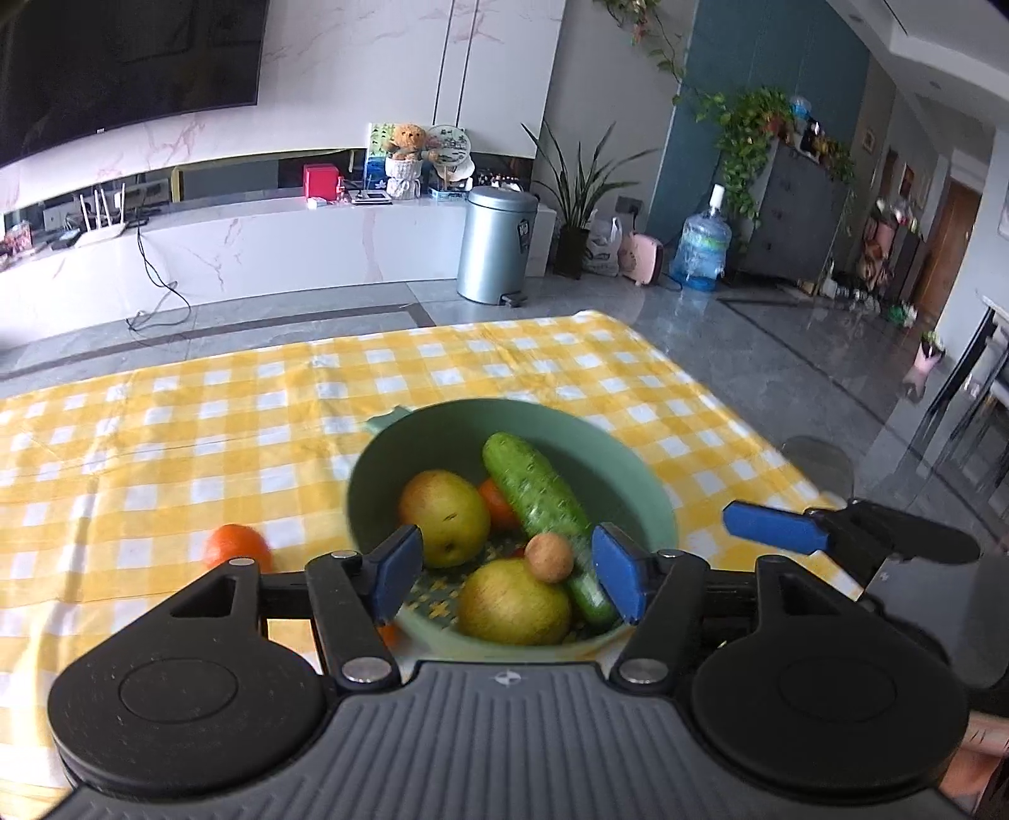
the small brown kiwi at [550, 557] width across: 2.5 centimetres
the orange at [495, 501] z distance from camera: 32.4 centimetres
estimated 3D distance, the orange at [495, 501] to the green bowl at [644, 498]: 10.2 centimetres
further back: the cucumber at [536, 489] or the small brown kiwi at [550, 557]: the cucumber
